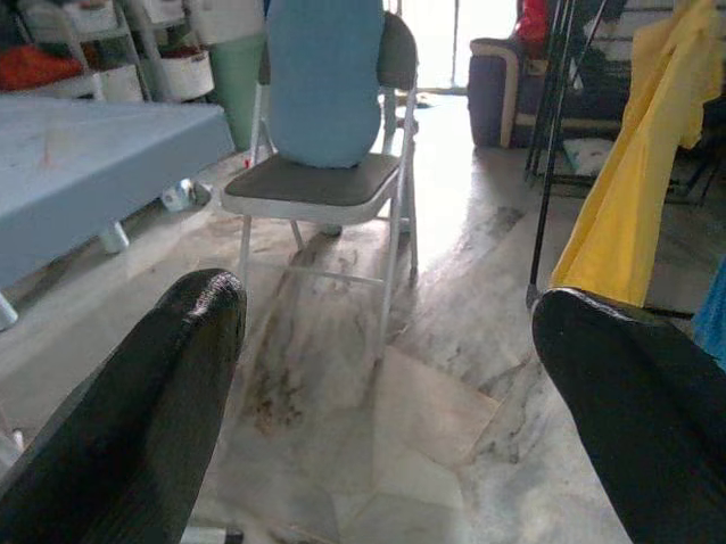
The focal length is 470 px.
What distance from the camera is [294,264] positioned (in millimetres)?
1465

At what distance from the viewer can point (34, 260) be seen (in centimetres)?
34.6

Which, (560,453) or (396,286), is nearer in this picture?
(560,453)

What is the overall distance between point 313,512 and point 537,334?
2.844ft

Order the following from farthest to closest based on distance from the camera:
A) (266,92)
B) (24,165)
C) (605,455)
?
(266,92)
(24,165)
(605,455)

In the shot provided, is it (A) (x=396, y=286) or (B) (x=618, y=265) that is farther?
(A) (x=396, y=286)

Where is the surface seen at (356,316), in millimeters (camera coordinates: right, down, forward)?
(-17, 122, 1259)

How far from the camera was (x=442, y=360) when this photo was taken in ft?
3.678

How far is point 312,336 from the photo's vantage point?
1.204 meters

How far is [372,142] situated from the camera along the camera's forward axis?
3.584ft

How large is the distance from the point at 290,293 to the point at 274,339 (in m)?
0.191

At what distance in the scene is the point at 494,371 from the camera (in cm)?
108.4

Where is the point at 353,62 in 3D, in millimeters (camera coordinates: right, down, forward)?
(-22, -467, 1028)

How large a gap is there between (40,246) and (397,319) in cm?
96.9

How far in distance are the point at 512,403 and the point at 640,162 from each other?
584 millimetres

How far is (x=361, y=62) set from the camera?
1.027 metres

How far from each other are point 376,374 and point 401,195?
42.6 cm

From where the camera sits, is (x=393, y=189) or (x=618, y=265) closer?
(x=618, y=265)

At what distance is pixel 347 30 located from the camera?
1019 millimetres

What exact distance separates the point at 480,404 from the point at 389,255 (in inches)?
15.42

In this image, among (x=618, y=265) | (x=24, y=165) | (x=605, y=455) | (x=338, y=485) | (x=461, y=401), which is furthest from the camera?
(x=461, y=401)

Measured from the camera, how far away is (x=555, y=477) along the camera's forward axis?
2.869ft

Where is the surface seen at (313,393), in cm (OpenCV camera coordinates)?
(-11.3, 27.6, 105.7)
